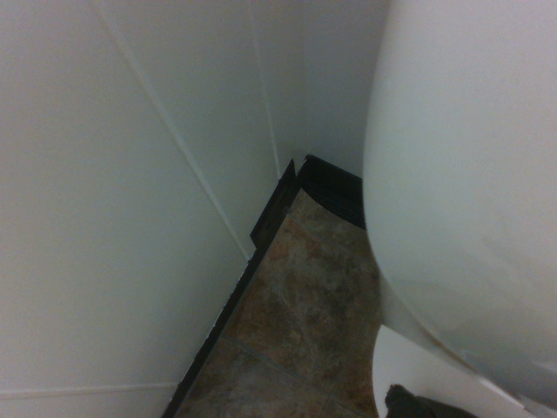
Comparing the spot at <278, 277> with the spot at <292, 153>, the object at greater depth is the spot at <278, 277>.
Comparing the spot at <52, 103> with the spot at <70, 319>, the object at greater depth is the spot at <70, 319>.
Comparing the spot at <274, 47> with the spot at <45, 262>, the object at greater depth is the spot at <274, 47>.
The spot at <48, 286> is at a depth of 30.4 centimetres.
